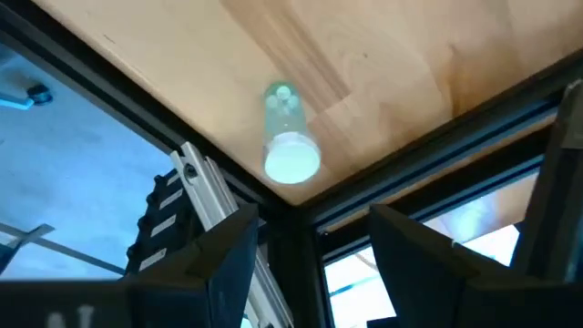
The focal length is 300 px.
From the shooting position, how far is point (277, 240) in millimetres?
234

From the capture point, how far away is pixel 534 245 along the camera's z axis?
5.36 inches

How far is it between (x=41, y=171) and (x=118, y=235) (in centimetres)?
45.4

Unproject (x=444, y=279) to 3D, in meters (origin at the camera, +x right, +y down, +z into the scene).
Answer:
(0.035, 0.026, 0.066)

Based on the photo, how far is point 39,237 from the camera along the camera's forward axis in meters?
1.397

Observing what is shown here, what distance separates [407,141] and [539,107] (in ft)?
0.255

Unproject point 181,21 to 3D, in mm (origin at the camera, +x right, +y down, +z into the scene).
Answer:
(-55, -71, 147)

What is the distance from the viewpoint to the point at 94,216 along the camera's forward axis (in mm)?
1318

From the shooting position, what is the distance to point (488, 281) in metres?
0.055

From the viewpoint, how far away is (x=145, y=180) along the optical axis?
3.901ft

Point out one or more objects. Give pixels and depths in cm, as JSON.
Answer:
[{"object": "pale green bottle", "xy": [287, 137], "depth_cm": 12.7}]

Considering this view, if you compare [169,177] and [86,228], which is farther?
[86,228]

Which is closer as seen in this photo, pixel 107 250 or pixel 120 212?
pixel 120 212

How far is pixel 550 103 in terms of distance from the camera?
0.575 ft

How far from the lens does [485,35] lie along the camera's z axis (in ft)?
0.530

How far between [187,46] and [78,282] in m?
0.146

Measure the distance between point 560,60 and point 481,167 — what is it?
0.078 metres
